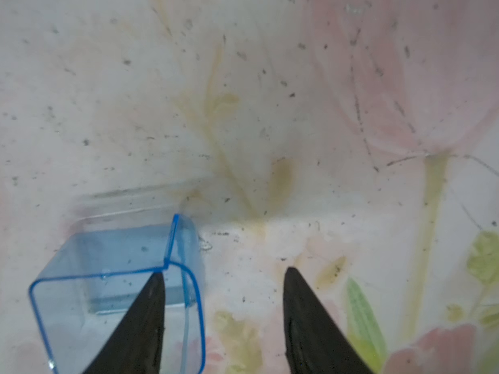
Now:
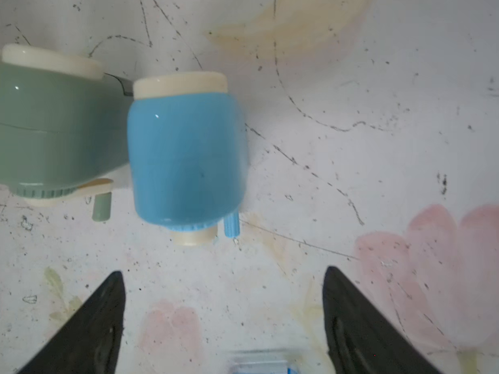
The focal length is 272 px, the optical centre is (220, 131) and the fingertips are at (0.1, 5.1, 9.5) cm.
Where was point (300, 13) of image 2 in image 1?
out of view
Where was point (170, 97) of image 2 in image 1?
out of view
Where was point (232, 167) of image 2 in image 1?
out of view
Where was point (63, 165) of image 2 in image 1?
out of view
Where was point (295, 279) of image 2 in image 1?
[190, 43]
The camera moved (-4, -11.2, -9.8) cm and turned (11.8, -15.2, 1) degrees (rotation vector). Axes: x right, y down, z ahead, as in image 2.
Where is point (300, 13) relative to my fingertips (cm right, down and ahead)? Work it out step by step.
In image 1: out of view, so can't triangulate
Depth ≈ 18.8 cm
Right of the camera ≈ 5.5 cm
Down from the camera ≈ -7.6 cm
Offset = (right, down, depth) - fingertips = (5.5, -7.6, 18.8) - (0.1, 5.1, 9.5) = (5.4, -12.7, 9.3) cm
Is that point where the fingertips would close? no
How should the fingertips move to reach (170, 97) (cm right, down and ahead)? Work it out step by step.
In image 1: out of view, so can't triangulate
Depth ≈ 12.1 cm
Right of the camera = (x - centre x) · depth / focal length = (170 - 220) · 12.1 / 272 = -2.2 cm
Down from the camera = (y - centre y) · depth / focal length = (97 - 131) · 12.1 / 272 = -1.5 cm
Offset = (right, down, depth) - fingertips = (-2.2, -1.5, 12.1) - (0.1, 5.1, 9.5) = (-2.3, -6.6, 2.6) cm
Is that point where the fingertips would close? no
